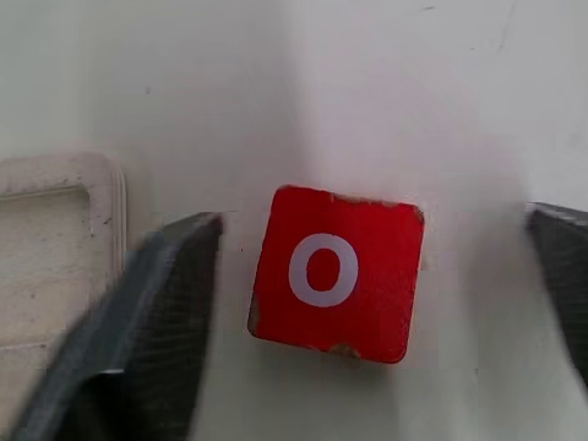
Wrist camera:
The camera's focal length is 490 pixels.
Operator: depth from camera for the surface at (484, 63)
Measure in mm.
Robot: It's roughly 106 millimetres from the lens.
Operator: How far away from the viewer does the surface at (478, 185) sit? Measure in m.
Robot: Depth: 0.101 metres.
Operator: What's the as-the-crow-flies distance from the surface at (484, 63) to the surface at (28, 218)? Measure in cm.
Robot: I get 10.8 centimetres.
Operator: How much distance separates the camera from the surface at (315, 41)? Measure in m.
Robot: About 0.112 metres from the camera.
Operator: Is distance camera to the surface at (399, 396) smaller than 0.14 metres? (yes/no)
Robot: yes
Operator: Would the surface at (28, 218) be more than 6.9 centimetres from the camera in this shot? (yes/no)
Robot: yes
